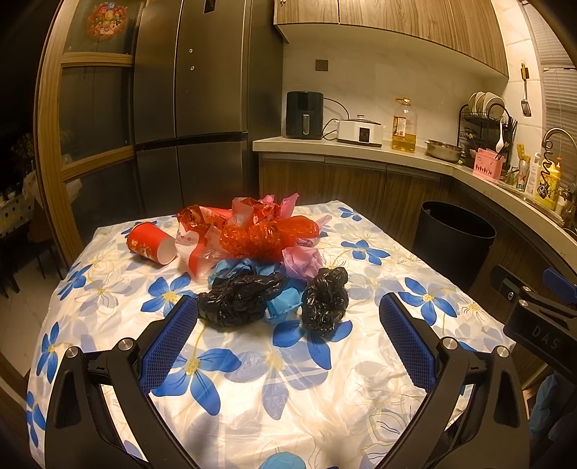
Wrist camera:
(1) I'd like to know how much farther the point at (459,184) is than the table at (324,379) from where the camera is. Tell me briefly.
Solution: 22.8in, approximately.
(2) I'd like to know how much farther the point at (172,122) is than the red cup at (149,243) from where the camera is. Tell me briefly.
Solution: 22.0in, approximately.
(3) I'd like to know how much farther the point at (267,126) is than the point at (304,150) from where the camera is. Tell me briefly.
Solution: 7.4in, approximately.
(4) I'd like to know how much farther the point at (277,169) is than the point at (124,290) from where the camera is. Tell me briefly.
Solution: 30.3in, approximately.
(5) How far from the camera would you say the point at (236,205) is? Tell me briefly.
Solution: 14.7in or so.
